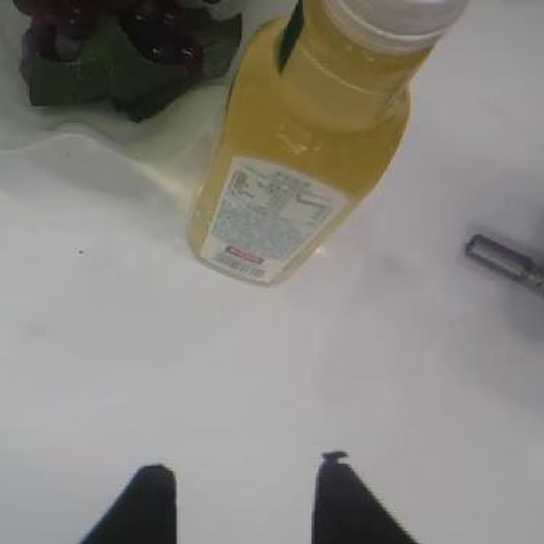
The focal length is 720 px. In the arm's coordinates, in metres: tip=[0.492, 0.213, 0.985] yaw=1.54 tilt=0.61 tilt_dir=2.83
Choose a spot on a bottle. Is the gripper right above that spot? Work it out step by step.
Bottle: pixel (318, 108)
Spot straight below the gripper: (149, 495)
Error right in the picture ≈ 0.036 m
Error up in the picture ≈ 0.117 m
Picture right, in the arm's axes = (cos(yaw), sin(yaw)) = (cos(1.54), sin(1.54)) = (0.031, 1.000)
Picture up, in the arm's axes = (-sin(yaw), cos(yaw)) = (-1.000, 0.031)
Move = error right · picture right + error up · picture up = 0.036 · (0.031, 1.000) + 0.117 · (-1.000, 0.031) = (-0.116, 0.040) m
Goal = tip + move = (0.492, 0.213) + (-0.116, 0.040) = (0.376, 0.253) m
Length of the move = √((-0.116)² + 0.040²) = 0.123 m
Lined up (within 0.02 m)? 0.123 ≥ 0.02, so no
